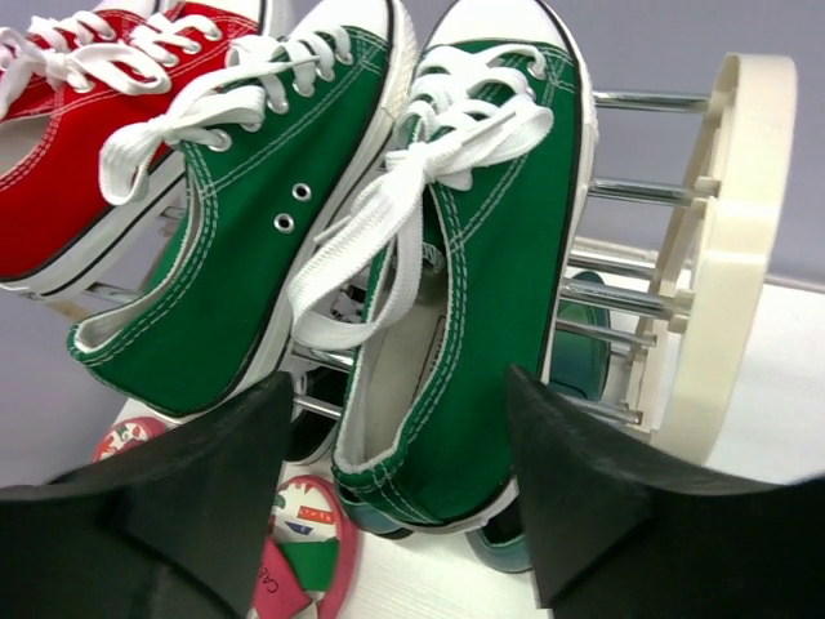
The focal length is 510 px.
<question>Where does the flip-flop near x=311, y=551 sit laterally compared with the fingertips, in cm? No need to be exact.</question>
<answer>9 cm to the left</answer>
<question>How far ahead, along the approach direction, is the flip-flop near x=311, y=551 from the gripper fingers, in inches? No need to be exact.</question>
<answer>2 in</answer>
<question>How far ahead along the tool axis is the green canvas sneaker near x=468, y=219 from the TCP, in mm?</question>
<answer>49 mm</answer>
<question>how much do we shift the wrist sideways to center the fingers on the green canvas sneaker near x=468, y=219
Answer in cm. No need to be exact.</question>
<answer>2 cm to the right</answer>
